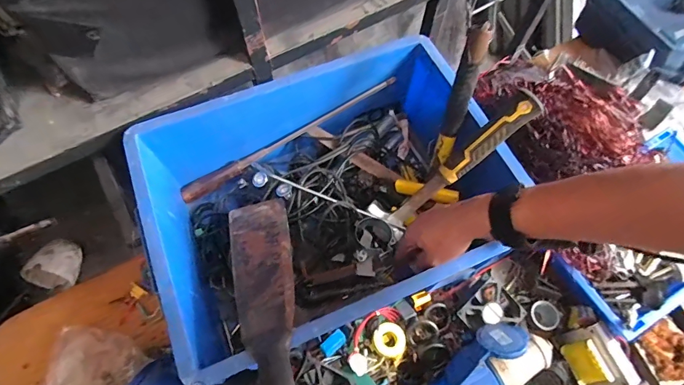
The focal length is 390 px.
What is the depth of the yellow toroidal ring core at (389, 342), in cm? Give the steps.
Edges: (389, 321), (389, 358)
True size ~ 5.5 cm
Size in pixels = 358 - 321 = 37 px
Depth = focal length * true size / size in pixels = 390 * 5.5 / 37 = 58.0 cm
